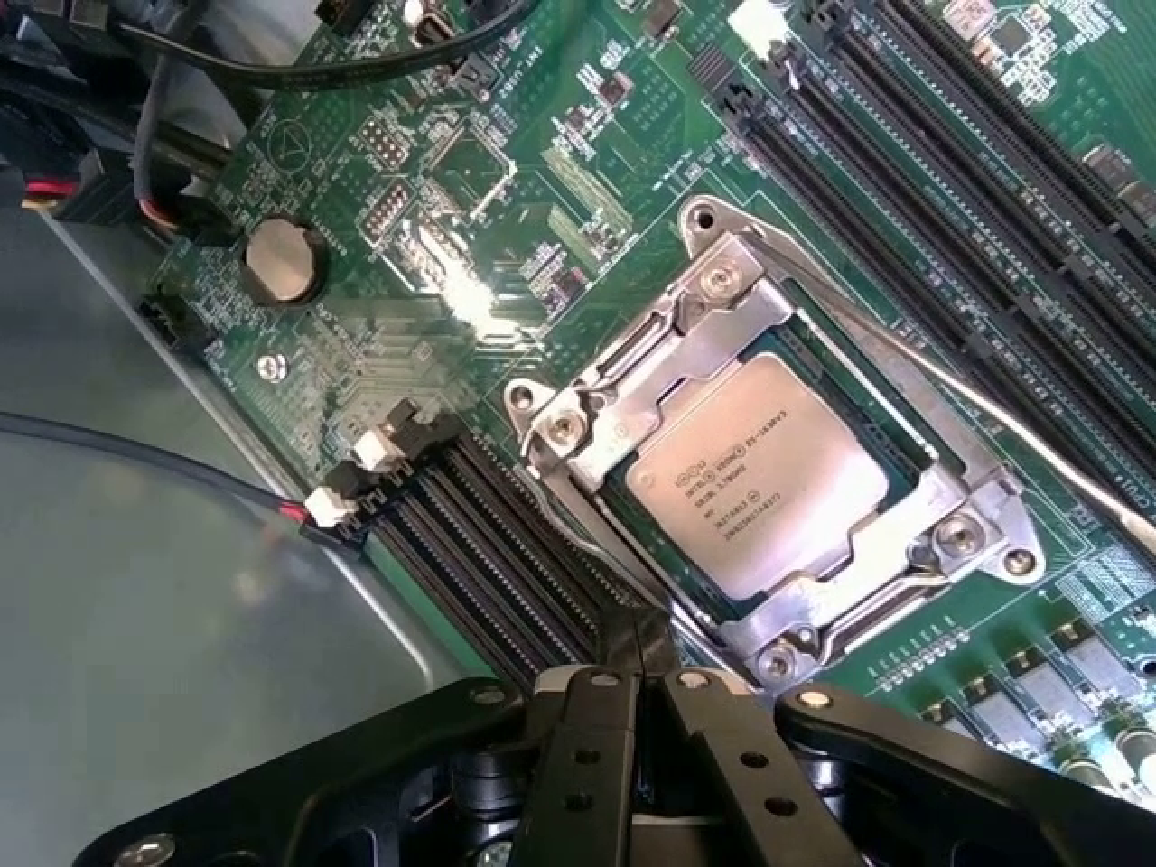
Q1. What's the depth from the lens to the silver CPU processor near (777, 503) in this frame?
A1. Approx. 14.7 cm

